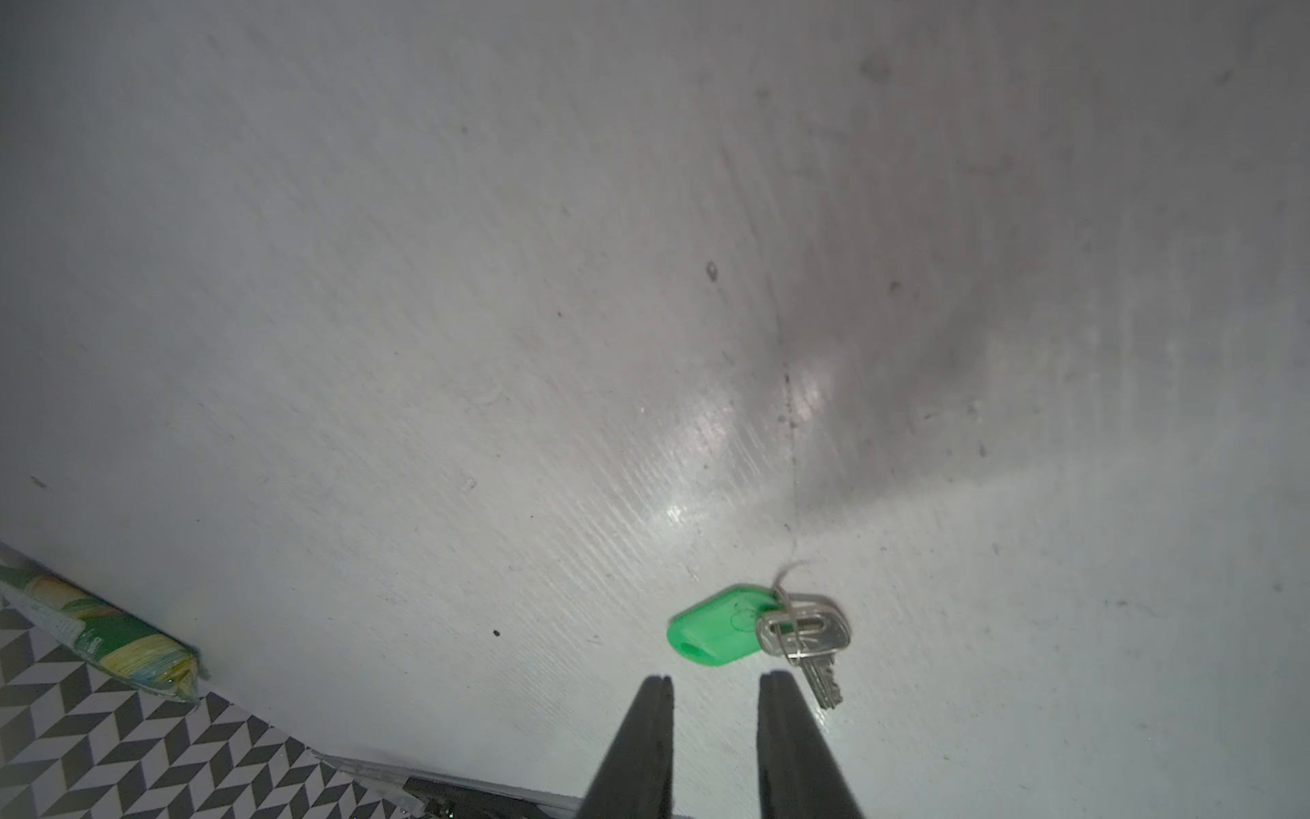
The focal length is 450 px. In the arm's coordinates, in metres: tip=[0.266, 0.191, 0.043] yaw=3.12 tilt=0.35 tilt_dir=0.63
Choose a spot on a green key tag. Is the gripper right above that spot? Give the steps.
Green key tag: pixel (711, 633)
Going straight down, the gripper lands at: (728, 562)
Gap right in the picture ≈ -0.002 m
Gap up in the picture ≈ -0.033 m
Picture right, in the arm's axes = (cos(yaw), sin(yaw)) = (cos(3.12), sin(3.12)) = (-1.000, 0.022)
Picture up, in the arm's axes = (-sin(yaw), cos(yaw)) = (-0.022, -1.000)
Move = gap right · picture right + gap up · picture up = -0.002 · (-1.000, 0.022) + (-0.033) · (-0.022, -1.000) = (0.003, 0.033) m
Target = tip + move = (0.266, 0.191) + (0.003, 0.033) = (0.269, 0.224) m
Distance to move = √(0.003² + 0.033²) = 0.033 m
Lined up (within 0.02 m)? 0.033 ≥ 0.02, so no
